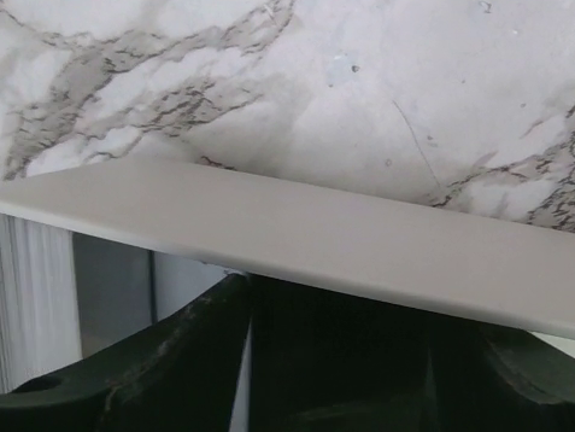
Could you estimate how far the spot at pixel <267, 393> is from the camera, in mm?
150 millimeters

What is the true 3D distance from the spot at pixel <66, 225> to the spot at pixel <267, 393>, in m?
0.072 meters

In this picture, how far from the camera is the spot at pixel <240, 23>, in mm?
172 millimeters

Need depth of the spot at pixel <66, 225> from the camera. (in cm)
11.4 centimeters

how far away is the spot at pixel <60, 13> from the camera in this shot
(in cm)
18.8 centimeters

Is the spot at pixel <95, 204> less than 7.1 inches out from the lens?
yes

